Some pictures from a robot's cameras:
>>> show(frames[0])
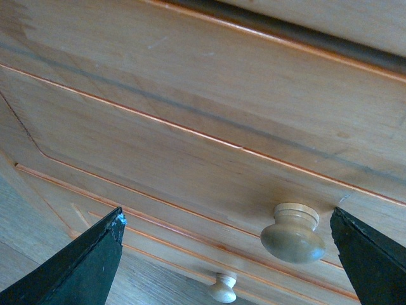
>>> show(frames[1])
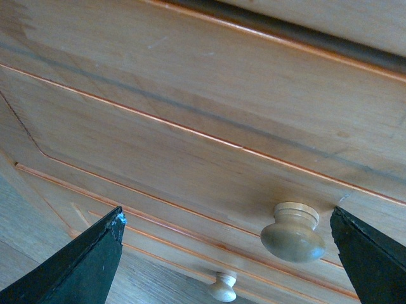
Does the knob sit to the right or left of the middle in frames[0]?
right
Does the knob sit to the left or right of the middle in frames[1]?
right
